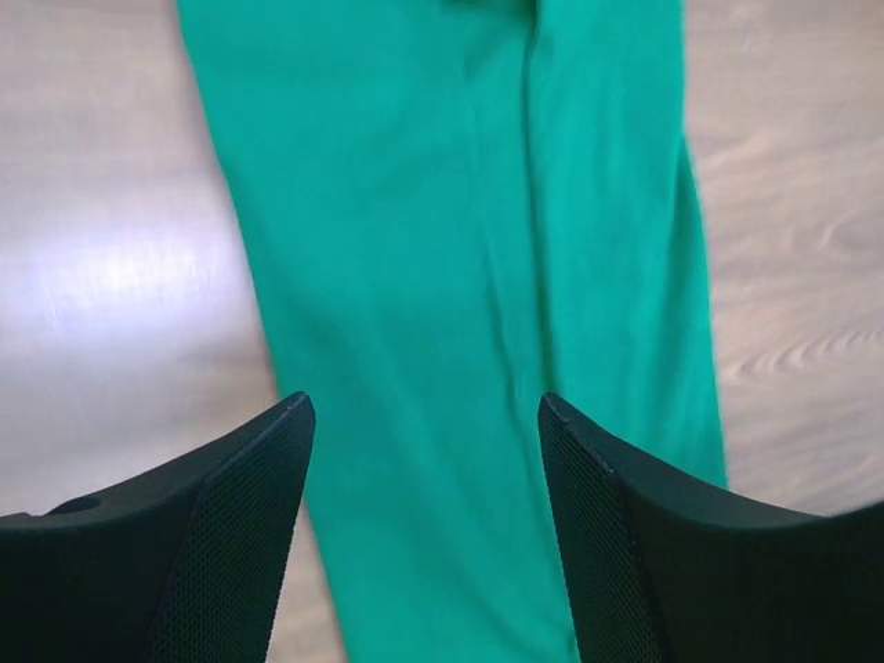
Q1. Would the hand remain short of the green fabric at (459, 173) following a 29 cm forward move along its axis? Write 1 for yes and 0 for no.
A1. 0

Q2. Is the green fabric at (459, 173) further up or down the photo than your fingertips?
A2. Up.

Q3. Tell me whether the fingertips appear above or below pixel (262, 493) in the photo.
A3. Above.

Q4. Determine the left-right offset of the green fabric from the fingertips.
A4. 1.3 cm to the right.

